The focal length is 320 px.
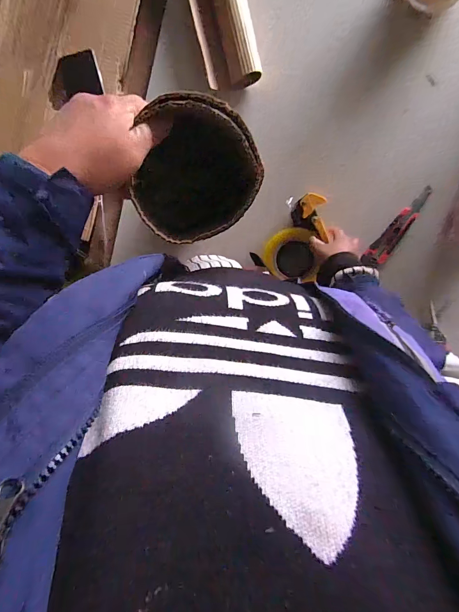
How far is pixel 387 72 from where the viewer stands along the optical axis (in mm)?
670

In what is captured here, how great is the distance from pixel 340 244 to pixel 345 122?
0.315m

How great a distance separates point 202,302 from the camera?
0.238 metres

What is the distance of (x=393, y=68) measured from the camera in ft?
2.184

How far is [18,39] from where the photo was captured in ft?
1.815

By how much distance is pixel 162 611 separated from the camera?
0.113m

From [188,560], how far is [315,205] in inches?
24.14

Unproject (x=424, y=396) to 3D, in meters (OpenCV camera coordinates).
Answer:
(0.101, 0.048, 0.180)

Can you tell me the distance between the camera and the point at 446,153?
68.5cm

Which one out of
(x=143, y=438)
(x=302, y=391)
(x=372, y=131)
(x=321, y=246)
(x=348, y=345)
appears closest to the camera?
(x=143, y=438)

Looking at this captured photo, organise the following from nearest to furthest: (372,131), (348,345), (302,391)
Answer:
(302,391) → (348,345) → (372,131)

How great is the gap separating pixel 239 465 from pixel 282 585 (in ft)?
0.145

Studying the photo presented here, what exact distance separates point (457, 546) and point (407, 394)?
6.5cm

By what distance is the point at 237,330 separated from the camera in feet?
0.738

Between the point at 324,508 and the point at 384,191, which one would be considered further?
the point at 384,191

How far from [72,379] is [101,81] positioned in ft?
2.353

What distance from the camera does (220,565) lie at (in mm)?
123

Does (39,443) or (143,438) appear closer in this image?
(39,443)

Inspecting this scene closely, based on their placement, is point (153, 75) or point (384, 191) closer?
point (153, 75)

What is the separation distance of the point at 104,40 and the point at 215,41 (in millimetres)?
223

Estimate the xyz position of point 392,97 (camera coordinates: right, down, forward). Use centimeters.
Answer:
(32.8, -42.4, 68.5)

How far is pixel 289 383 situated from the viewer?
7.88 inches

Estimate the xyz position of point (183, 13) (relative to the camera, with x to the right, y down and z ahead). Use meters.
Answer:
(-0.097, -0.589, 0.647)
